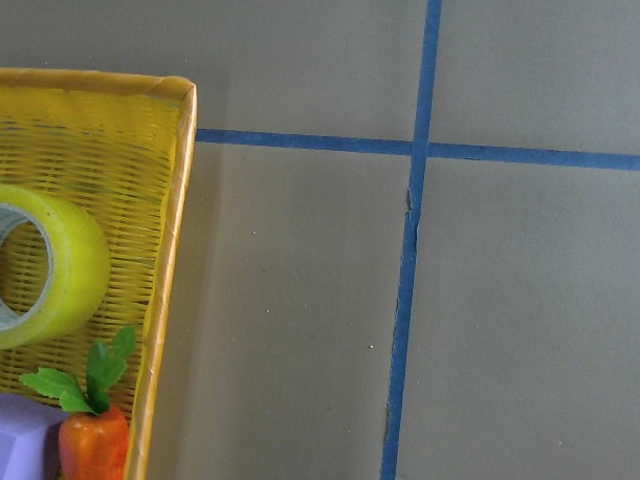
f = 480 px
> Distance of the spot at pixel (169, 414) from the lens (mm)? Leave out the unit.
358
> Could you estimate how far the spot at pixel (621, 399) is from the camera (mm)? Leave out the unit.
316
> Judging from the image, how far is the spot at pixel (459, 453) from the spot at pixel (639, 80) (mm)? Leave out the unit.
281
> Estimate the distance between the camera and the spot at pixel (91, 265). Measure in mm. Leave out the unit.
337
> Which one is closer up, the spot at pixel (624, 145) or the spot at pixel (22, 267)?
spot at pixel (624, 145)
